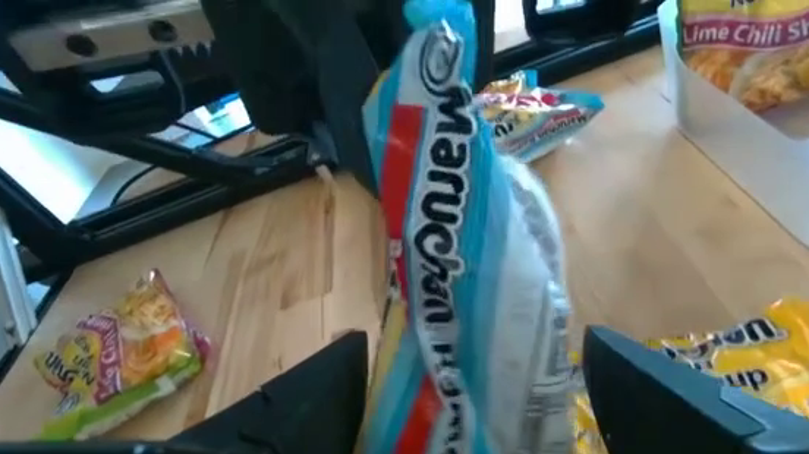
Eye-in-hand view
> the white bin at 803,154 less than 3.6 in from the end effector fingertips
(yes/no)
no
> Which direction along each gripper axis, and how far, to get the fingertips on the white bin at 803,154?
right: 6.3 in; up: 1.1 in; forward: 5.0 in
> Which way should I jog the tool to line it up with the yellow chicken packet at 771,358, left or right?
right
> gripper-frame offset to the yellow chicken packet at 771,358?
right: 4.8 in; down: 1.7 in; forward: 2.6 in
